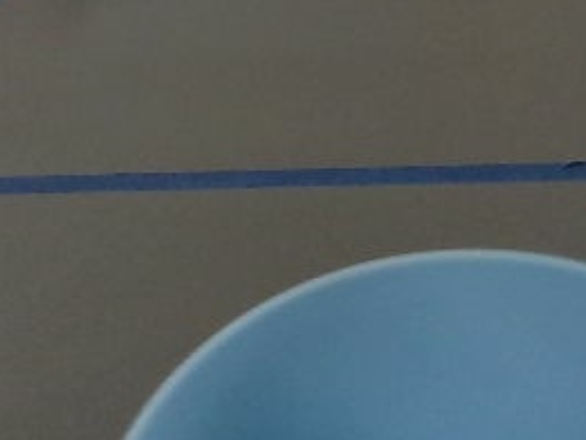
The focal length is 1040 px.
The distance between the lens and the spot at column 63, row 353 is 26.3 cm.
The image puts the spot at column 176, row 378 at a depth of 13.4 cm.
Depth comparison of the spot at column 378, row 234 and the spot at column 452, row 400: the farther is the spot at column 378, row 234.
